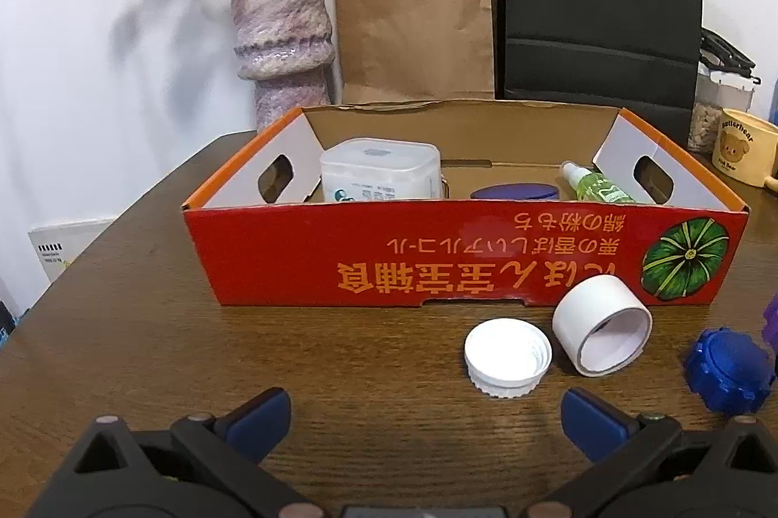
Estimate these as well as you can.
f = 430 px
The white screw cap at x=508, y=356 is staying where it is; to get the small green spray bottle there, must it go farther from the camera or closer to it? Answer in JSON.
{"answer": "closer"}
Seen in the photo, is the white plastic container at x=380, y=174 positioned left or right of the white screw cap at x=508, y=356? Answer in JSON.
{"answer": "left"}
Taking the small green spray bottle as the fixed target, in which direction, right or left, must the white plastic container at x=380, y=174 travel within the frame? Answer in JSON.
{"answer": "right"}
